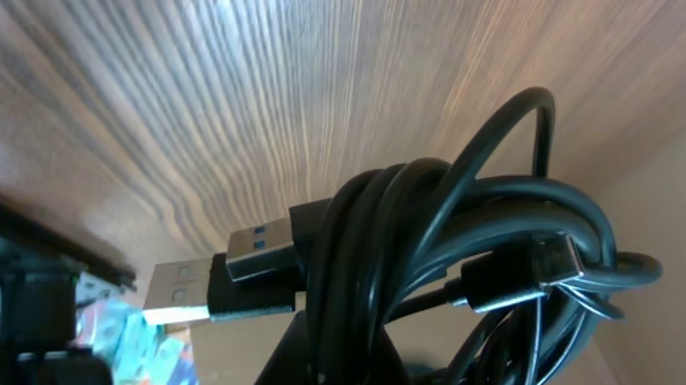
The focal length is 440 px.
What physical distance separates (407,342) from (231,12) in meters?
0.771

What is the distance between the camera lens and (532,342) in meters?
0.127

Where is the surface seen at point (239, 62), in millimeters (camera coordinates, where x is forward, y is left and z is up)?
(251, 60, 76)

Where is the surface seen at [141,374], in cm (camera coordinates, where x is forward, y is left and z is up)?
(231.7, 107.3, -97.1)

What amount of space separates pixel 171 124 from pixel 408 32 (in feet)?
0.539

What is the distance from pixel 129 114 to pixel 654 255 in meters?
0.762

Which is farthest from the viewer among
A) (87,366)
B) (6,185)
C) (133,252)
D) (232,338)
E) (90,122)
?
(232,338)

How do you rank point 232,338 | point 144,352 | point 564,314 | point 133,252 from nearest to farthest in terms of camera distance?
point 564,314 → point 133,252 → point 232,338 → point 144,352

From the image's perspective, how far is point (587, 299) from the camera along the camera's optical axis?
11.8cm

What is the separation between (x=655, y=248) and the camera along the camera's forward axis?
2.232 ft

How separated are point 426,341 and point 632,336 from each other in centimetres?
36.3

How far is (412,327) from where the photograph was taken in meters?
0.872

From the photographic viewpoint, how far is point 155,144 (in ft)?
0.985

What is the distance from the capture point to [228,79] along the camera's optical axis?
26.1cm

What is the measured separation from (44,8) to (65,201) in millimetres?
192

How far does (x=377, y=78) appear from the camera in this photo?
0.300 metres

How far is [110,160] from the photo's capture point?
0.302 metres

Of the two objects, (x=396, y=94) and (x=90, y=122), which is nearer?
(x=90, y=122)

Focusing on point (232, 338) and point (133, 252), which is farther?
point (232, 338)

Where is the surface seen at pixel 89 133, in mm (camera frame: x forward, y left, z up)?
(272, 161, 38)

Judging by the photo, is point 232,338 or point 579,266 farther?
point 232,338

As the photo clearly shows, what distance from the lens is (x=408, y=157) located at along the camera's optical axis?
16.95 inches
